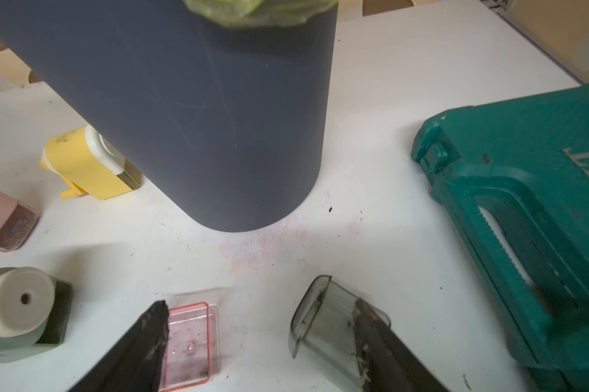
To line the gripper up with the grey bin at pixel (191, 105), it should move thirty-five millimetres to the left and sixty-nine millimetres up.
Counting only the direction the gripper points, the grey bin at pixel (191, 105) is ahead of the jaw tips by fifty-seven millimetres.
